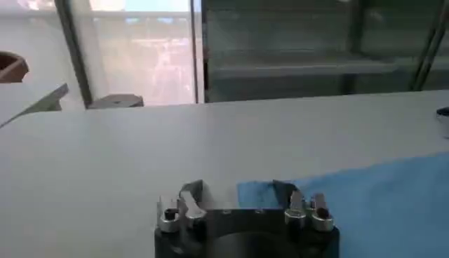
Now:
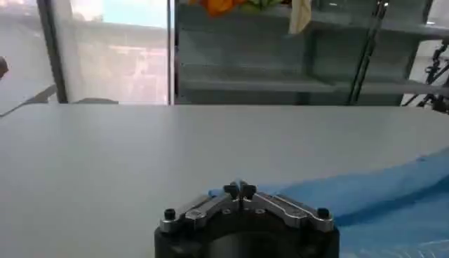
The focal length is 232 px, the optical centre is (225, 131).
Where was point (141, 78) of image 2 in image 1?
[164, 69]
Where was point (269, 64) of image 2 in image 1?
[309, 44]
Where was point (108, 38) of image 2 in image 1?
[128, 28]
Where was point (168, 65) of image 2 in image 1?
[194, 53]
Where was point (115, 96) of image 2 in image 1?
[138, 90]
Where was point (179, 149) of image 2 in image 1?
[236, 184]
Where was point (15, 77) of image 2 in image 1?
[40, 77]
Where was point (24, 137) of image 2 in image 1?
[5, 172]
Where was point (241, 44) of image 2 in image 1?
[276, 22]
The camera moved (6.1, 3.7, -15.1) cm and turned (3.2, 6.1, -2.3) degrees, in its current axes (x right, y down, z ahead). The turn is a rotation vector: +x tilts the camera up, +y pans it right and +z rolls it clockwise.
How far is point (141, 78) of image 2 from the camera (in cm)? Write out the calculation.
Same point in image 1: (164, 69)
Lens distortion: small
Without the rotation = (164, 69) rotated by (-3.2, -6.1, 2.3) degrees = (140, 78)
Shift in x = 140 − 141 = -1 px, too small to triangulate
Depth by eye ≈ 158.5 cm
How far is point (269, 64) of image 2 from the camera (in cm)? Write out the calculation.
Same point in image 1: (309, 44)
Lens distortion: small
Without the rotation = (309, 44) rotated by (-3.2, -6.1, 2.3) degrees = (284, 64)
Shift in x = 284 − 269 = 15 px
Pixels from centre = 284 − 225 = 59 px
Depth = (focal length × move right − pixels from centre × move ahead) ÷ shift = (232 × 6.1 − 59 × (-15.1)) ÷ 15 = (1415.2 − (-890.9)) ÷ 15 = 2306.1 ÷ 15 = 153.7 cm
